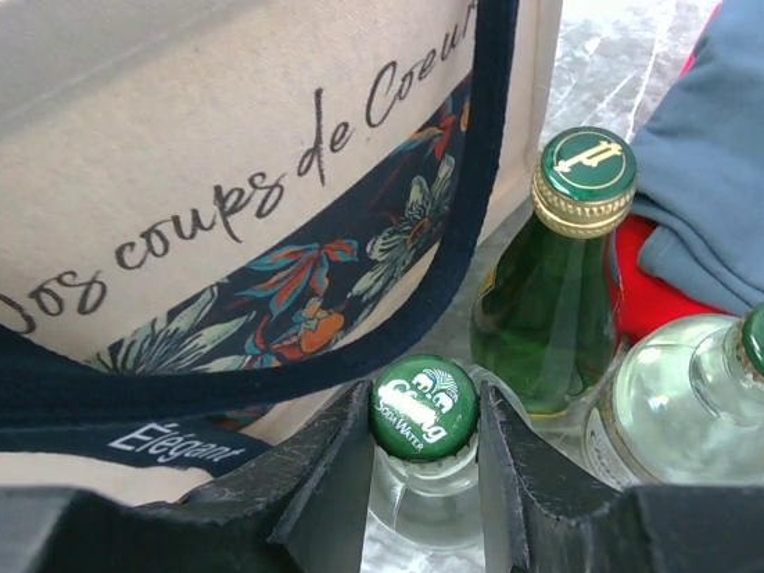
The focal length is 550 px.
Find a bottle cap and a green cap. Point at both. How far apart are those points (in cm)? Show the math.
Bottle cap: at (587, 174), depth ≈ 14.1 cm
Green cap: at (426, 409), depth ≈ 12.7 cm
Offset in the image plane ≈ 7.2 cm
Depth offset = 14.1 − 12.7 = 1.4 cm
Distance = √(offset in the image plane² + depth offset²) = √(7.2² + 1.4²) = 7.3 cm
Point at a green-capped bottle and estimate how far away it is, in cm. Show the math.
Location: (542, 319)
Edge pixels: (509, 246), (619, 295)
Size in the image = √((619 − 509)² + (295 − 246)²) = 120 px
Real size ≈ 4.5 cm
Depth = focal length × real size / size in the image = 550 × 4.5 / 120 = 20.6 cm
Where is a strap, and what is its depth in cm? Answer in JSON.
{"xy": [40, 389], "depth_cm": 12.3}
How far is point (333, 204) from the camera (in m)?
0.185
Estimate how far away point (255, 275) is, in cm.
18.5
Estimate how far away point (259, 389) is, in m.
0.171
